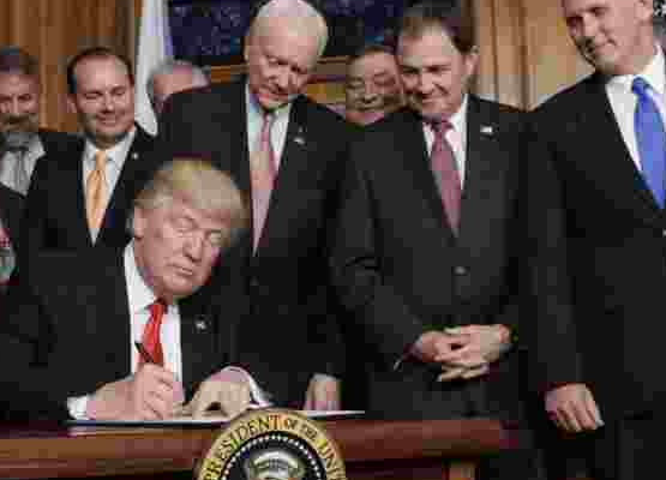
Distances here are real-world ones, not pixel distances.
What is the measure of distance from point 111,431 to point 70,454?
0.12 m

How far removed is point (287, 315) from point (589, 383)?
2.36 ft

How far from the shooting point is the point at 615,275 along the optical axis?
2.77 metres

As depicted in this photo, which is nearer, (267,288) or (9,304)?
(9,304)

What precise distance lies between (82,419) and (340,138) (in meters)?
1.30

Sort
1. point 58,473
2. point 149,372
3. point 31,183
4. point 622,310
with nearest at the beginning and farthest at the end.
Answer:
point 58,473, point 149,372, point 622,310, point 31,183

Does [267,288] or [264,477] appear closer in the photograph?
[264,477]

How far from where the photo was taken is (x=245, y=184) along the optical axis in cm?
312

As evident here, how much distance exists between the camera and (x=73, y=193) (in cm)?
349

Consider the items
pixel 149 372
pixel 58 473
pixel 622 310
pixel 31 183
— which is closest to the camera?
pixel 58 473

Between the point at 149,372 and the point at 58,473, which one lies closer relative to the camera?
the point at 58,473

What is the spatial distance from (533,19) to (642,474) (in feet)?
8.66

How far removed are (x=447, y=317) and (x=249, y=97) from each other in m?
0.76

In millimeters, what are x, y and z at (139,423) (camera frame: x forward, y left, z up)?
(1914, 288, -273)

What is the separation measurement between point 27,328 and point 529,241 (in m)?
1.11

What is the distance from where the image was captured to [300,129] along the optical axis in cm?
317

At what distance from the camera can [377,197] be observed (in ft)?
9.82

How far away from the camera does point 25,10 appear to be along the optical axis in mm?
5328

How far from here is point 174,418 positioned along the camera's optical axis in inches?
80.3

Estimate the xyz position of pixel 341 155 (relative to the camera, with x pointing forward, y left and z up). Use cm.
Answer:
(320, -2, 21)

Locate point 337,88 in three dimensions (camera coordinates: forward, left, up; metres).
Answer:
(5.76, -0.02, 0.68)

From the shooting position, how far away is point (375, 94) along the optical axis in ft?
12.8

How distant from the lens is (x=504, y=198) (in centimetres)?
300
